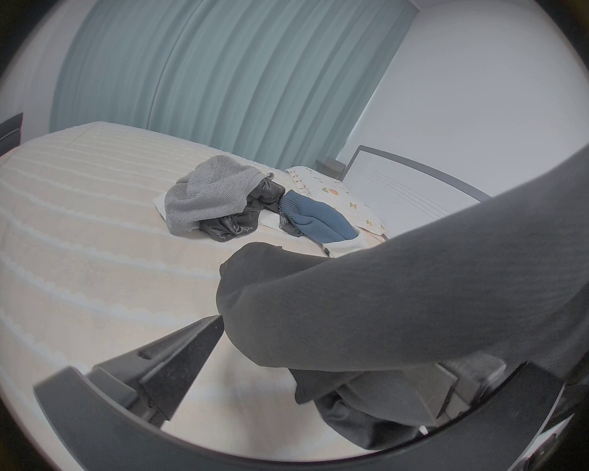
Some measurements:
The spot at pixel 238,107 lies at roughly 1.06 meters from the camera.
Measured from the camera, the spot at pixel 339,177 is 1.32 meters away.
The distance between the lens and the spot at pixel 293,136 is 1.32 meters.
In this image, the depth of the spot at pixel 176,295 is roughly 0.18 meters.
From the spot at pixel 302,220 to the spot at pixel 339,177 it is 1.05 meters.
